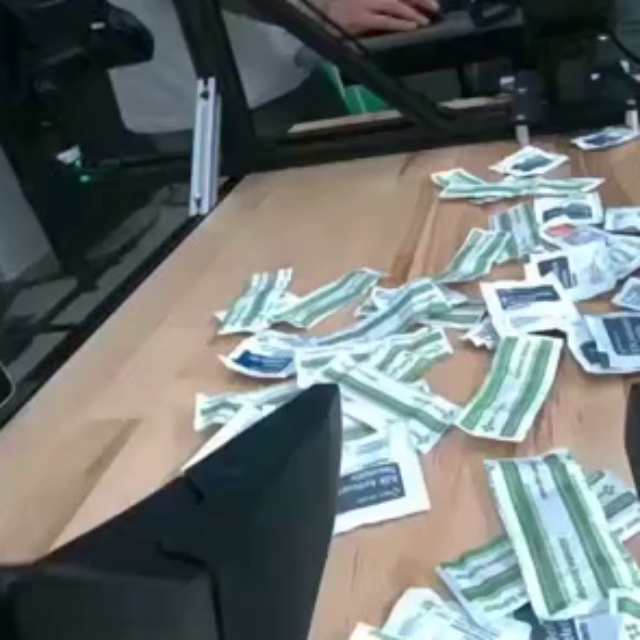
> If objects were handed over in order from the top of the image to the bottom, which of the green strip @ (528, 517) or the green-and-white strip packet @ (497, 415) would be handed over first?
The green-and-white strip packet.
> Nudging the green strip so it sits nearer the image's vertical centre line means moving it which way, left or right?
Left.
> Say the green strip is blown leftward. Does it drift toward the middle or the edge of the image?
The middle.
